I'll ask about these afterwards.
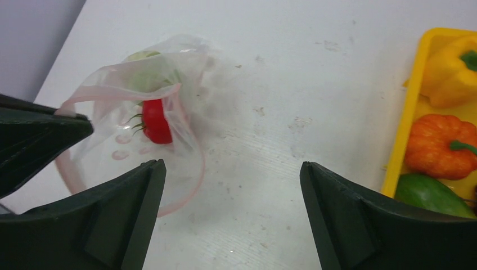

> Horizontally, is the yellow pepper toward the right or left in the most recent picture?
right
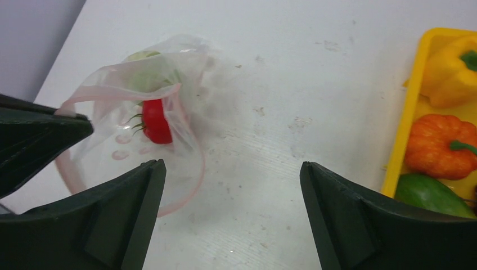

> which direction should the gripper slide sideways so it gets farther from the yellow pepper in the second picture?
left
